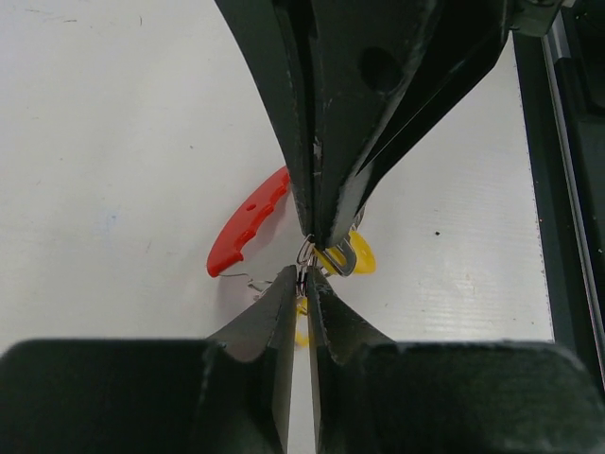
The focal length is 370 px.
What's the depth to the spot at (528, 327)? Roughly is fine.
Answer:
229 millimetres, roughly.
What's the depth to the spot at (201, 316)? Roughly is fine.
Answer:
236 millimetres, roughly.
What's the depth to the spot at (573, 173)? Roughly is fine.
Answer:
276 millimetres, roughly.
